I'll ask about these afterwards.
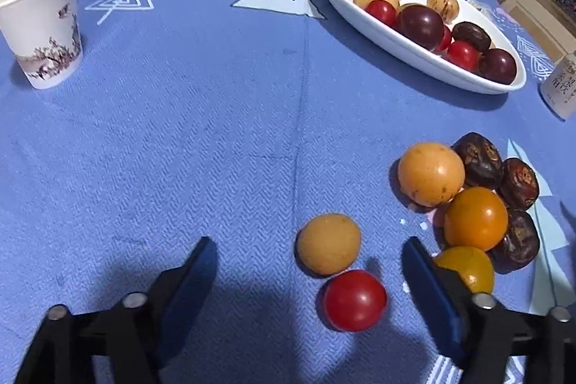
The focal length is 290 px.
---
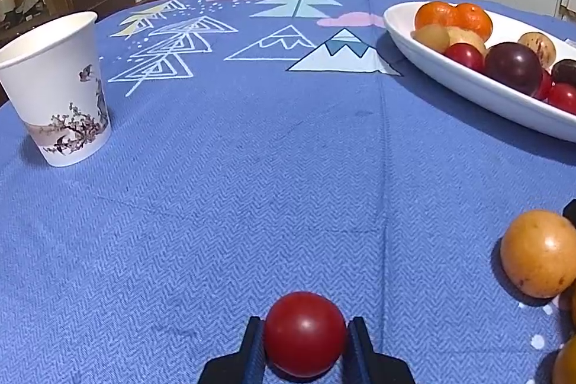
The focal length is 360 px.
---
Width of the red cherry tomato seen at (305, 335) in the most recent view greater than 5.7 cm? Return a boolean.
false
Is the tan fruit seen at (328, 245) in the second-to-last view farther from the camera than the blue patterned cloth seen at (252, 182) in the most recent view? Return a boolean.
false
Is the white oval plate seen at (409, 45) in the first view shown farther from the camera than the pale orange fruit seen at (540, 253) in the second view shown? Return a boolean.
true
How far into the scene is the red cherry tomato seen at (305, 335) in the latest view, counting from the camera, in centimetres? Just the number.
10.8
